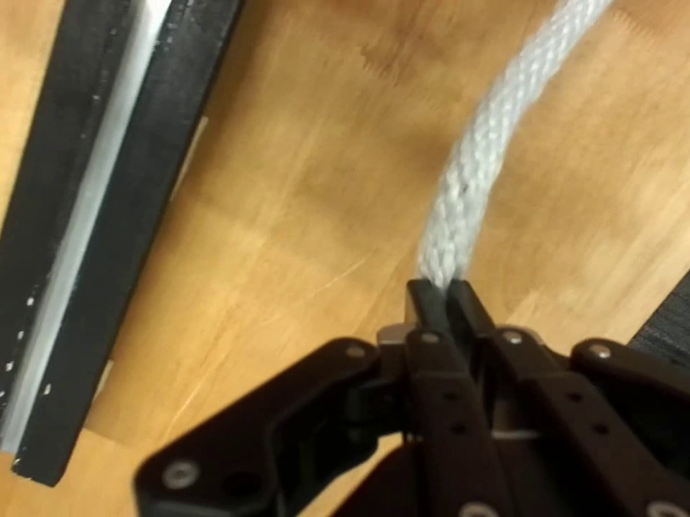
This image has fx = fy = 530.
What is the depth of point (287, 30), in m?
0.275
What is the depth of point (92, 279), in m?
0.265
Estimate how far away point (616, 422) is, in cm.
9.1
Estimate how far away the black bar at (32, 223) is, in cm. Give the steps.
True size ~ 2.8 cm
Edge pixels: (5, 216), (63, 232)
Apparent size = sqrt((63 - 5)**2 + (232 - 216)**2) = 60 px
Distance = focal length * true size / apparent size = 530 * 2.8 / 60 = 24.7 cm
